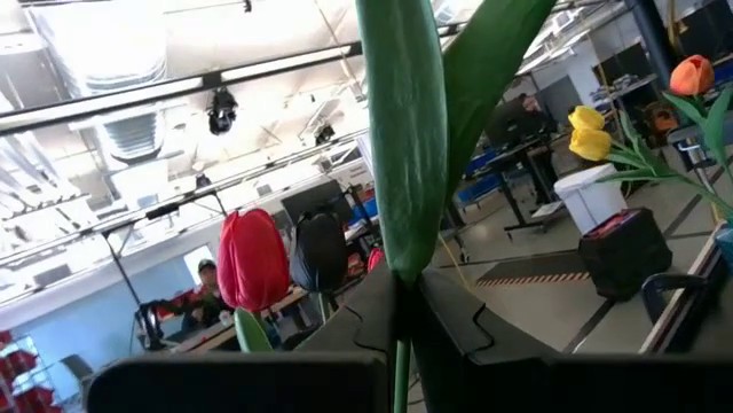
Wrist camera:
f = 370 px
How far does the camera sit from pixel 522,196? 4.75 meters
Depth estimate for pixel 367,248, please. 3.48 meters
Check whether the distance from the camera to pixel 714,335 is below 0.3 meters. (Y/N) N
